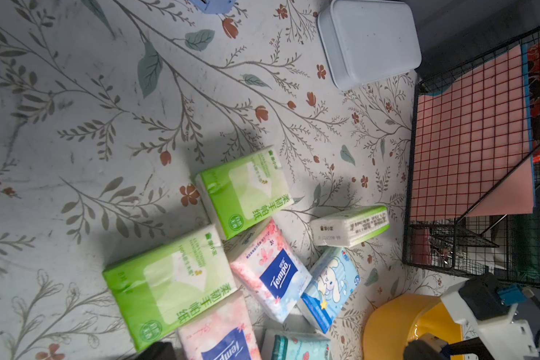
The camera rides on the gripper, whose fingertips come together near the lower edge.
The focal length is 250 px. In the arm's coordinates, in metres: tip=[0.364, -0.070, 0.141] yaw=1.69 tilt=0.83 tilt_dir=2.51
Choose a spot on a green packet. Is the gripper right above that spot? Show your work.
Green packet: pixel (170, 283)
Where the gripper would land: (203, 304)
Gap right in the picture: about -0.022 m
Gap up in the picture: about 0.016 m
Picture right, in the arm's axes = (cos(yaw), sin(yaw)) = (cos(1.69), sin(1.69)) = (-0.119, 0.993)
Picture up, in the arm's axes = (-sin(yaw), cos(yaw)) = (-0.993, -0.119)
Move = gap right * picture right + gap up * picture up = -0.022 * (-0.119, 0.993) + 0.016 * (-0.993, -0.119) = (-0.013, -0.024) m
New position = tip + move = (0.364, -0.070) + (-0.013, -0.024) = (0.351, -0.094) m
Distance to move = sqrt((-0.013)^2 + (-0.024)^2) = 0.027 m
Lined up (within 0.02 m)? 0.027 >= 0.02, so no
